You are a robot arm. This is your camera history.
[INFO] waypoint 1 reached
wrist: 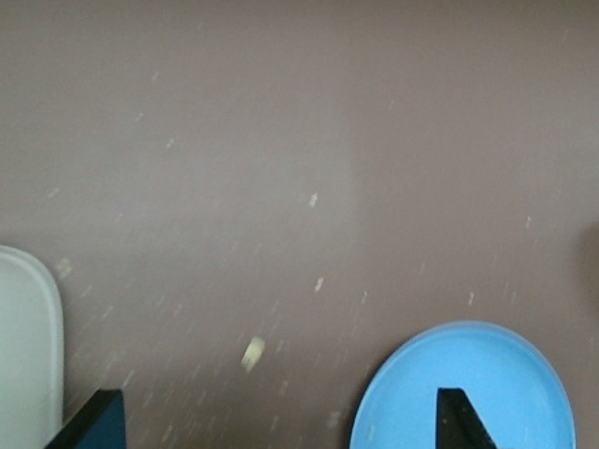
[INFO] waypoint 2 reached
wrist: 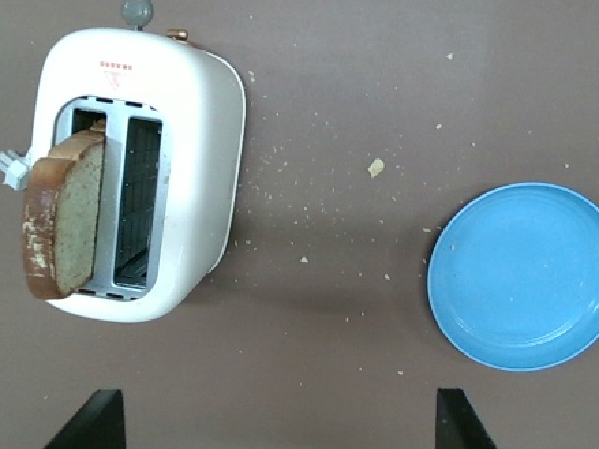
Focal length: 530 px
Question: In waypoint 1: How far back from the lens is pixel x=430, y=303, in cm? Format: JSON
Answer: {"answer_cm": 45.5}

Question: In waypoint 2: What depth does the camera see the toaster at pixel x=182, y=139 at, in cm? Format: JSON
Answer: {"answer_cm": 38.2}

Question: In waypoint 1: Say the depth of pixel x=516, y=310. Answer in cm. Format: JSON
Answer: {"answer_cm": 47.1}

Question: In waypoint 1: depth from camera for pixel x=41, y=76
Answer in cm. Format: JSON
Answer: {"answer_cm": 40.6}

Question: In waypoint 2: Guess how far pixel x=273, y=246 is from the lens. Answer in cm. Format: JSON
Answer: {"answer_cm": 55.8}

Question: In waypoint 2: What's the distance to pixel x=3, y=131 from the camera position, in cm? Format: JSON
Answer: {"answer_cm": 55.0}

